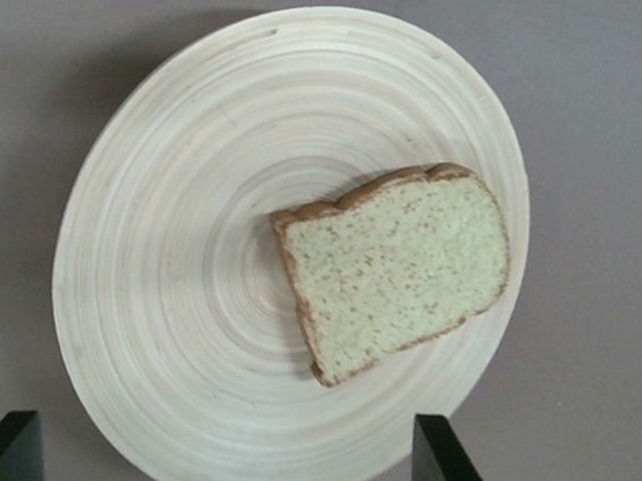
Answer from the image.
Q1. Which is further into the scene, the point at [387, 23] or the point at [408, 447]?
A1. The point at [408, 447]

Q2. How far is the plate at [212, 304] from the point at [408, 447]? A rough figure will do. Say it as you would aloud.
A2. Seventeen centimetres

Q3. Am I right that the point at [631, 208] is closer to the camera than the plate at [212, 304], or not?
A3. Nope

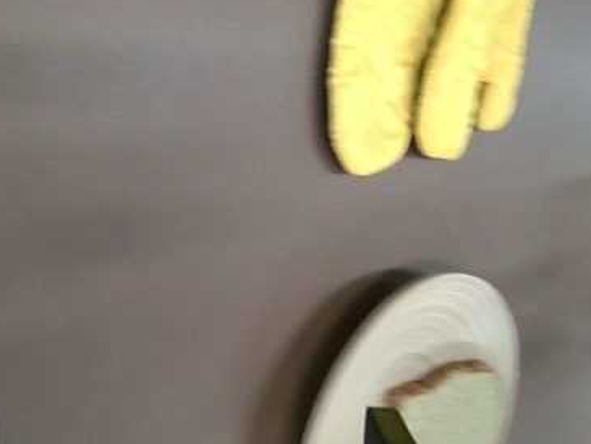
Q4. Which is further into the scene, the point at [144, 256] or the point at [329, 143]?
A4. The point at [329, 143]

Q5. How far is the point at [80, 260] from the point at [382, 101]? A rough figure will do. Say it as you would aloud.
A5. Twenty-seven centimetres

Q6. Am I right that the point at [382, 101] is closer to the camera than the point at [428, 239], or not?
A6. Yep

